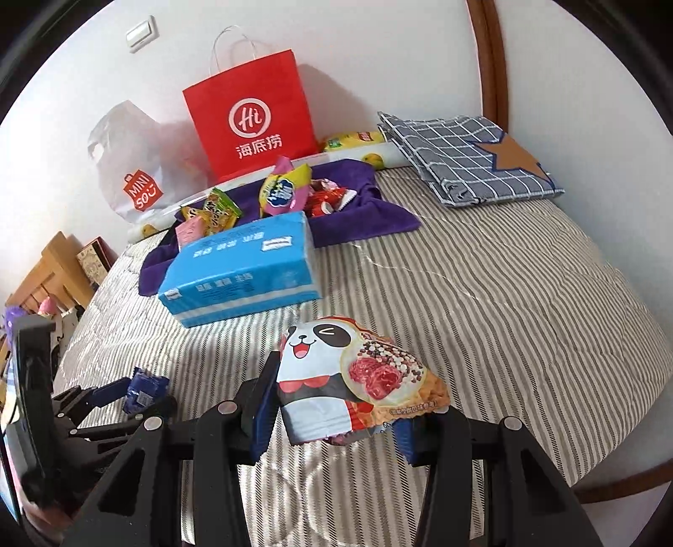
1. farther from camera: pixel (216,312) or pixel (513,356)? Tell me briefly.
In this photo, of pixel (216,312) and pixel (513,356), the more distant one is pixel (216,312).
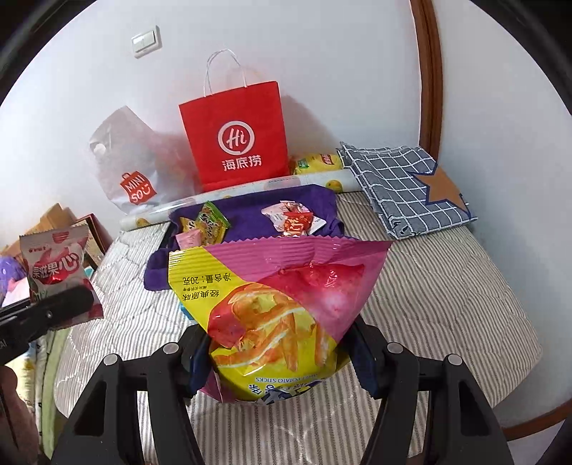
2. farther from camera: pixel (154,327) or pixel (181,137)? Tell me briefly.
In this photo, of pixel (154,327) and pixel (181,137), the more distant one is pixel (181,137).
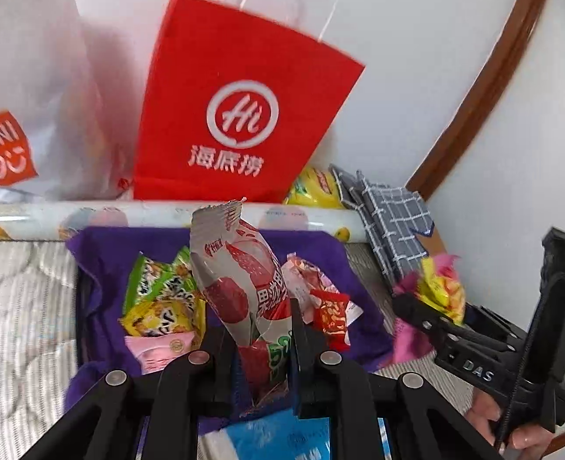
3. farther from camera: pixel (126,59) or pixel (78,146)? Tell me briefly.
In this photo, of pixel (126,59) and pixel (78,146), the more distant one is pixel (126,59).
